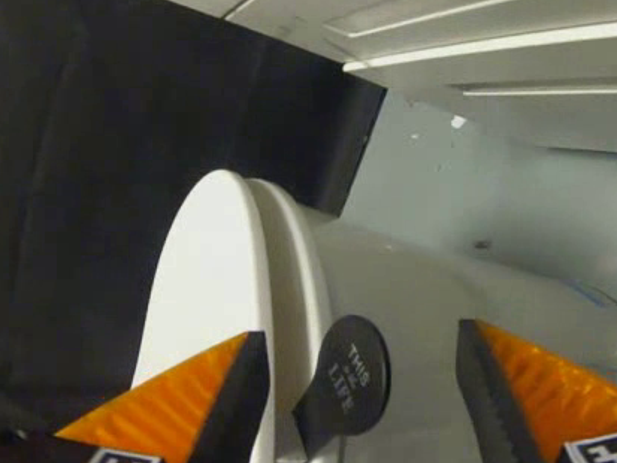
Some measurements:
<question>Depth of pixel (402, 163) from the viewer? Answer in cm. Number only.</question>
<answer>111</answer>
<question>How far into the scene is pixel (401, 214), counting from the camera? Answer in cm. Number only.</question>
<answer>107</answer>
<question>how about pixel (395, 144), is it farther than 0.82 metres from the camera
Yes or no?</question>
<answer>Yes</answer>
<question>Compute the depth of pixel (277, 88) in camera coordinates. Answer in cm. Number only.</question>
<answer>118</answer>
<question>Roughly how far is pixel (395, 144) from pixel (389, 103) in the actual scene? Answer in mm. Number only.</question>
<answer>159</answer>
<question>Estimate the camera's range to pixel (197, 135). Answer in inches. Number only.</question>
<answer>44</answer>
